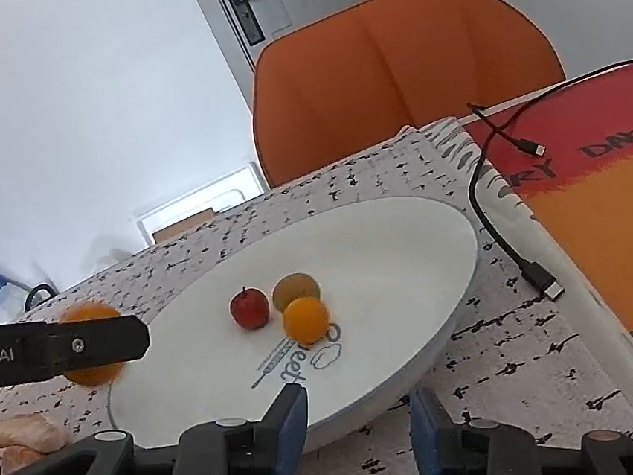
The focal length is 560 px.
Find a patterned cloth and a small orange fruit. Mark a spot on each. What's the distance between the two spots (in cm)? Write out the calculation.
Patterned cloth: at (516, 364), depth ≈ 22.4 cm
Small orange fruit: at (305, 320), depth ≈ 28.7 cm
Gap across the image ≈ 9.4 cm
Depth gap = 28.7 - 22.4 = 6.3 cm
Straight-line distance = √(gap across the image² + depth gap²) = √(9.4² + 6.3²) = 11.3 cm
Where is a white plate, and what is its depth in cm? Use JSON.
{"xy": [392, 266], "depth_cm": 31.2}
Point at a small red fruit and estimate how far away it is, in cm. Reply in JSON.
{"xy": [251, 310], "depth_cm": 32.4}
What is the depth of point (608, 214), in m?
0.30
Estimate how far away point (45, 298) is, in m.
1.89
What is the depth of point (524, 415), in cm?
19.8
